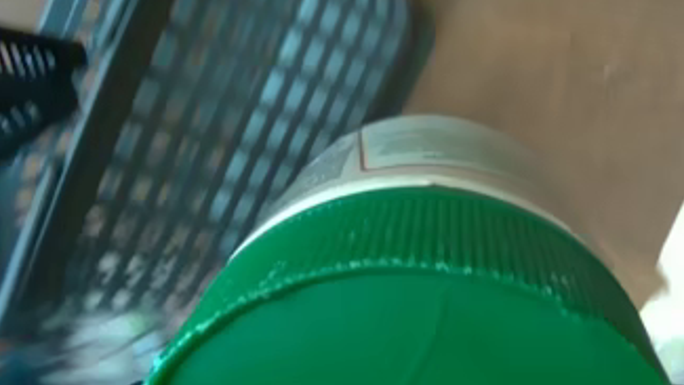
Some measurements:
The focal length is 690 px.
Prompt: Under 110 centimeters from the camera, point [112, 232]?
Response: Yes.

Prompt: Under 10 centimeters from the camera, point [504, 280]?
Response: Yes.

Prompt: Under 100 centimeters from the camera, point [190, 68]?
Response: Yes.

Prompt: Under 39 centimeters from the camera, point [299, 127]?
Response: No.

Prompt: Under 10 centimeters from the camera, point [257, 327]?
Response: Yes.

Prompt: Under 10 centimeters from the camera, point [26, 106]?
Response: No.

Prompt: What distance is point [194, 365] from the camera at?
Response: About 7.2 centimeters.

